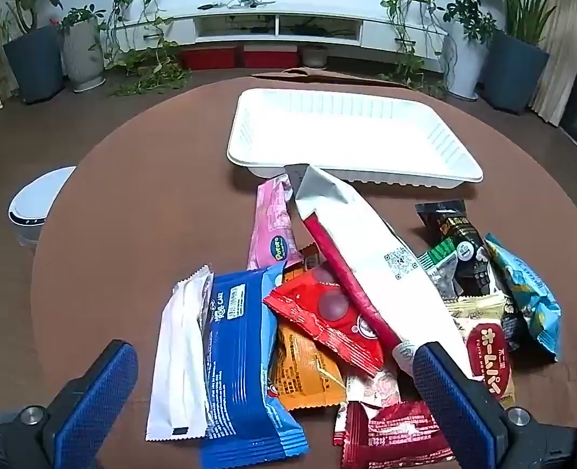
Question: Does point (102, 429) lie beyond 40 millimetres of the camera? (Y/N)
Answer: Y.

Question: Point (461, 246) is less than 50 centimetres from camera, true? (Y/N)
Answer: Y.

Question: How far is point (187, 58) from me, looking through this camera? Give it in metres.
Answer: 1.996 metres.

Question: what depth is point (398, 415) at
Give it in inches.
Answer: 6.9 inches.

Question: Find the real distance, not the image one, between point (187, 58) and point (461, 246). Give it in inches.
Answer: 89.9 inches.

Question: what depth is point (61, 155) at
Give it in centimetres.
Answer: 139.2 centimetres.

